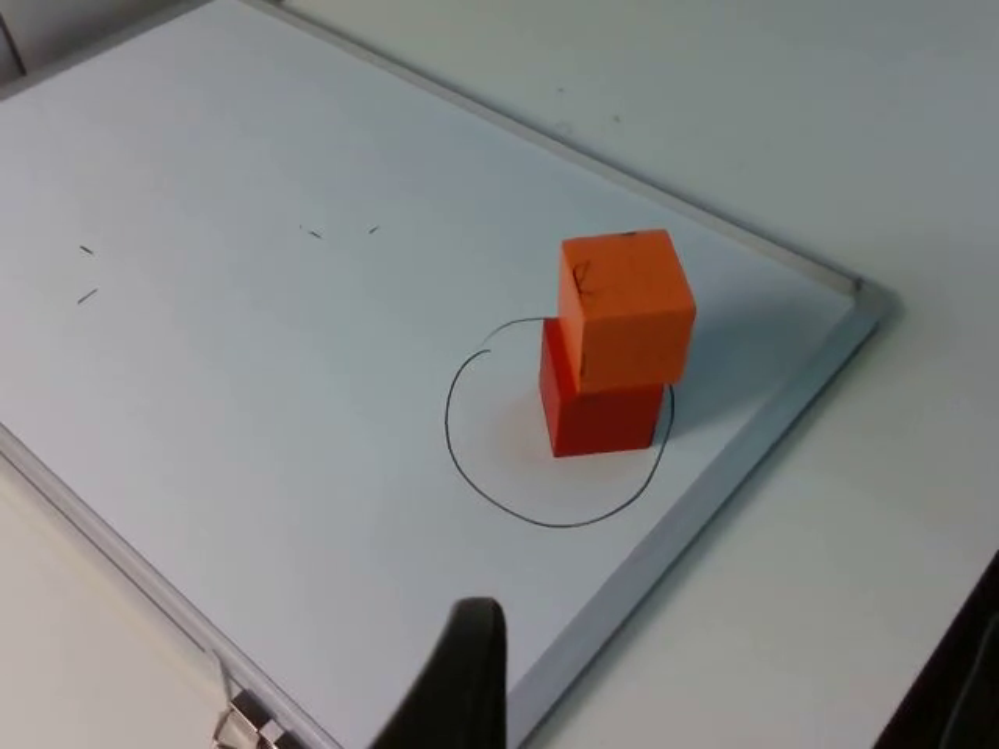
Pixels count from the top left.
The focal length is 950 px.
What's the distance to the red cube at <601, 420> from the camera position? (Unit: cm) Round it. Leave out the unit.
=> 46
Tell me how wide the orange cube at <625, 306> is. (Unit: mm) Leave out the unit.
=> 64
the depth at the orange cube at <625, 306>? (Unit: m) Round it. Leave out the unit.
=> 0.41
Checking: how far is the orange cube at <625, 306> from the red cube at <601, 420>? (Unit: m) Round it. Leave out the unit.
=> 0.07
